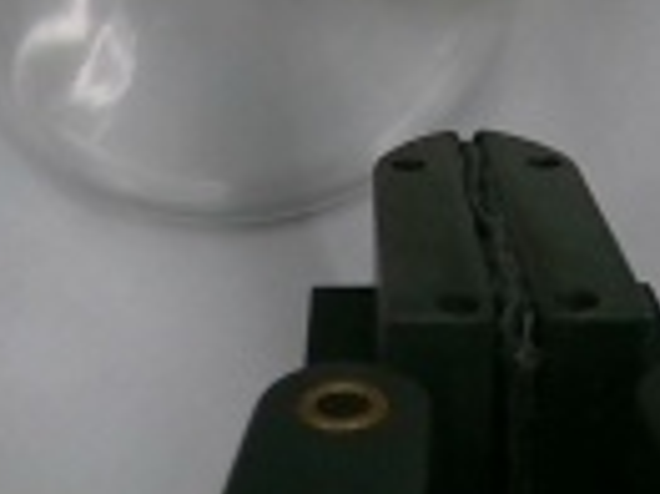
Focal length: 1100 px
What's the camera's distance to the spot at pixel (476, 108) in mm? Reply in plain English.
The spot at pixel (476, 108) sits about 144 millimeters away.

What's the camera's distance to the spot at pixel (445, 254) in mm? Reply in plain English.
The spot at pixel (445, 254) sits about 86 millimeters away.

What's the camera's distance to the spot at pixel (335, 345) in mm? Reply in plain English.
The spot at pixel (335, 345) sits about 87 millimeters away.

What's the camera's distance to the spot at pixel (345, 27) in mm? Reply in plain English.
The spot at pixel (345, 27) sits about 149 millimeters away.

What's the camera's distance to the spot at pixel (204, 259) in mm? Reply in plain English.
The spot at pixel (204, 259) sits about 139 millimeters away.

What's the camera's distance to the spot at pixel (335, 37) in mm? Reply in plain English.
The spot at pixel (335, 37) sits about 149 millimeters away.

Tell me the distance from the viewpoint to the spot at pixel (445, 63). Answer in mm. Reply in plain English.
It's 147 millimeters away.

How far from the spot at pixel (445, 63) is the spot at pixel (476, 108) in mm? Reply in plain English.
About 8 millimeters.

